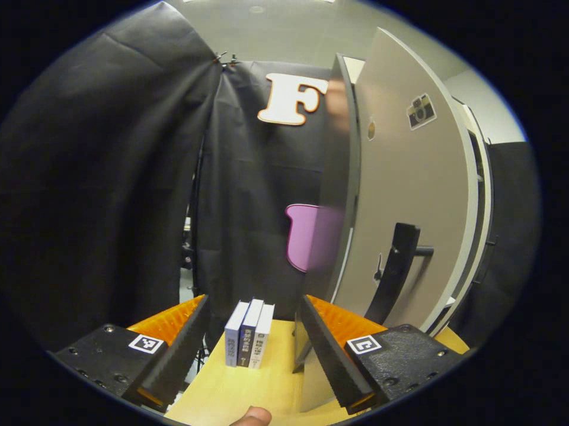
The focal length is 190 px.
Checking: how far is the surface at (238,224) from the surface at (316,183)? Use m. ~0.335 meters
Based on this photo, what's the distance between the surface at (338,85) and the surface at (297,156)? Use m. ~0.336 meters
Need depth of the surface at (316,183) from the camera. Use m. ~0.674 meters
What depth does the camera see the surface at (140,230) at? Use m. ~0.426 meters
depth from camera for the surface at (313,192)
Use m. ~0.680 meters
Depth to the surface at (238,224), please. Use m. ~0.680 meters
